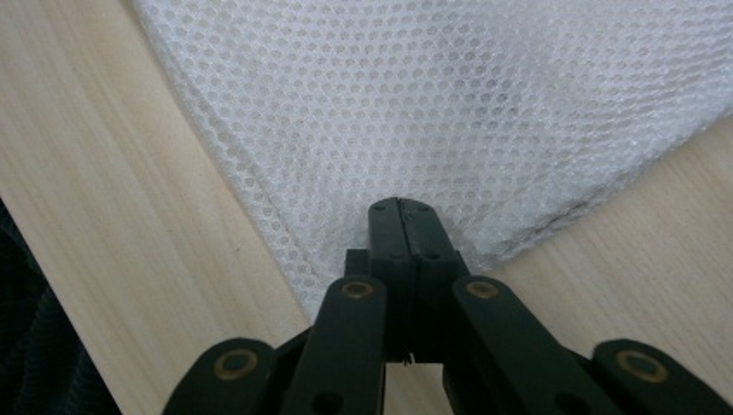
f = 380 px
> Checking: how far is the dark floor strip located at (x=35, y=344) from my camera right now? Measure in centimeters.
14.7
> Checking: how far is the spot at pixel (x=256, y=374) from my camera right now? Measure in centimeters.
4.9
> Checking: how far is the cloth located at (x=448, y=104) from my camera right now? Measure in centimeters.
10.6
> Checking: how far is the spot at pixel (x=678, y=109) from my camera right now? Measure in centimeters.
10.8
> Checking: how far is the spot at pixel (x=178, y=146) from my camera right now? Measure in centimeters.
12.5
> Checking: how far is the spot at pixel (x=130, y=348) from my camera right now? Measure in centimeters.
12.3
